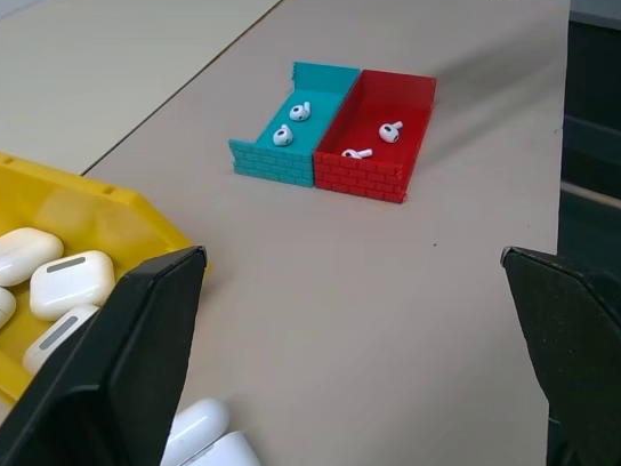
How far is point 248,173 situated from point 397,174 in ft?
0.40

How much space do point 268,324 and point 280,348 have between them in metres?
0.02

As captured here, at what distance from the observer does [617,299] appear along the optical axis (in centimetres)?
7.0

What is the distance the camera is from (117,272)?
0.30 metres

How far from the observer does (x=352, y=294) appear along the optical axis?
11.02 inches

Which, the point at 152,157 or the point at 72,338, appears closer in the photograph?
the point at 72,338

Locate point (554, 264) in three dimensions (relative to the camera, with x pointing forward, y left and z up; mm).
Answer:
(84, -46, -6)

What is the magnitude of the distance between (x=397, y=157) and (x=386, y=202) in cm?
5.6

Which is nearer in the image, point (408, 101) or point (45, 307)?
point (45, 307)

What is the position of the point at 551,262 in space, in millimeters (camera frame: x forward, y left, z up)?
(85, -46, -6)

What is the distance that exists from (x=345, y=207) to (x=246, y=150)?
90 millimetres

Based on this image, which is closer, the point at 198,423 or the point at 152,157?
the point at 198,423

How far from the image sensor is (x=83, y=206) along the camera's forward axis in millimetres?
265

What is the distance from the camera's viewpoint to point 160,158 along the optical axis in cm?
39.4

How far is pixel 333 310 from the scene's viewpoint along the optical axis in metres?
0.27

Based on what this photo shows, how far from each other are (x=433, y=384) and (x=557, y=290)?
169 millimetres

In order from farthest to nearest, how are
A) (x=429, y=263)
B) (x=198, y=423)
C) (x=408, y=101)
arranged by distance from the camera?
(x=408, y=101)
(x=429, y=263)
(x=198, y=423)

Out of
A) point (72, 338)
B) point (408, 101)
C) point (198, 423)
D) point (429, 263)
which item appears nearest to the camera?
point (72, 338)

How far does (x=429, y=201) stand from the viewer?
0.33 meters

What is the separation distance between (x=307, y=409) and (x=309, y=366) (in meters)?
0.03

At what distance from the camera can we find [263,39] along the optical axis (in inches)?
21.98

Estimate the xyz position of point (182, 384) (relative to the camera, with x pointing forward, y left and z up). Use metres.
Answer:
(0.086, 0.025, -0.029)

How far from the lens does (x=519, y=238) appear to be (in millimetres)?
303
